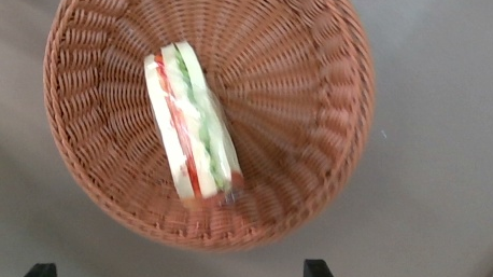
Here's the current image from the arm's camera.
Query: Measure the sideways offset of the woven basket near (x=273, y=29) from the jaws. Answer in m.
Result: right: 0.074
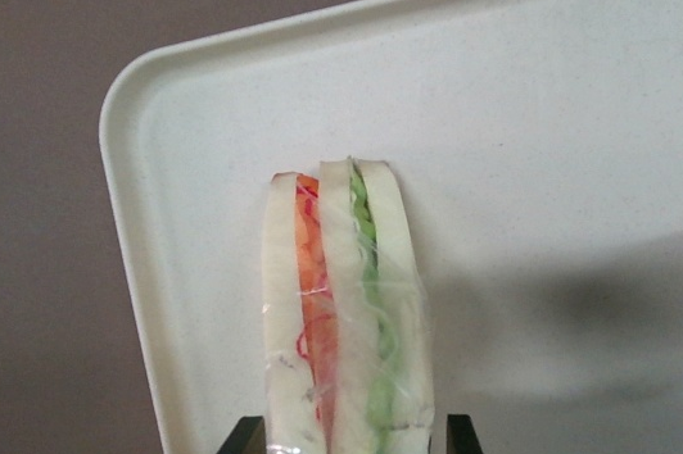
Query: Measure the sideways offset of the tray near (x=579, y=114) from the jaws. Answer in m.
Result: right: 0.083
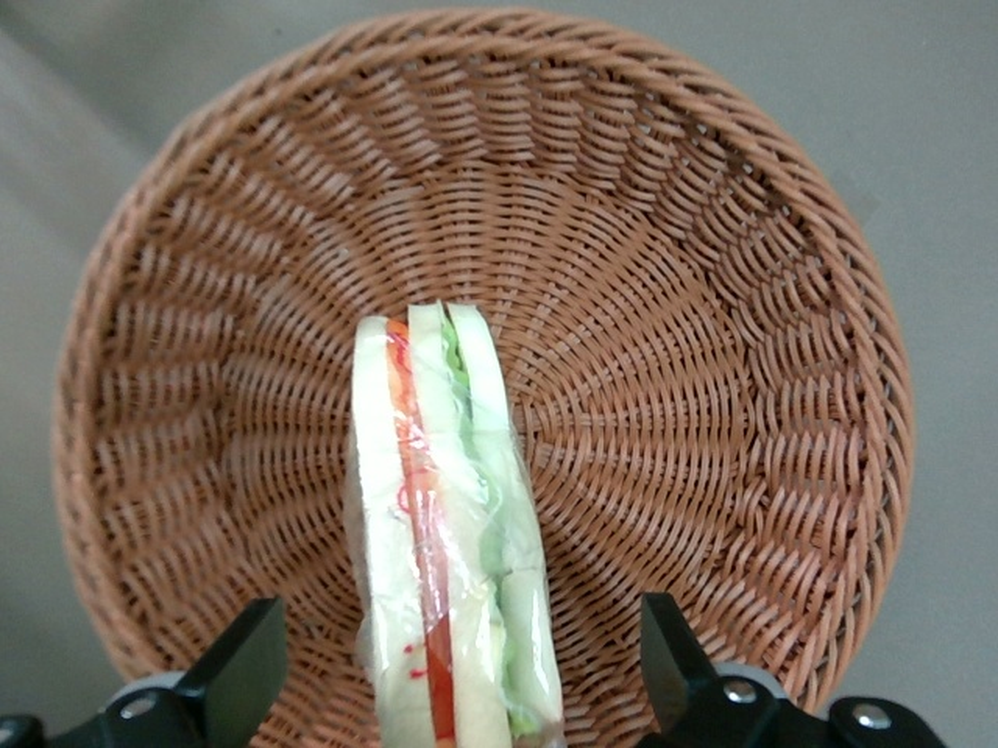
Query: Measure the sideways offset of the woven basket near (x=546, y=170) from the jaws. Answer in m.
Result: right: 0.030
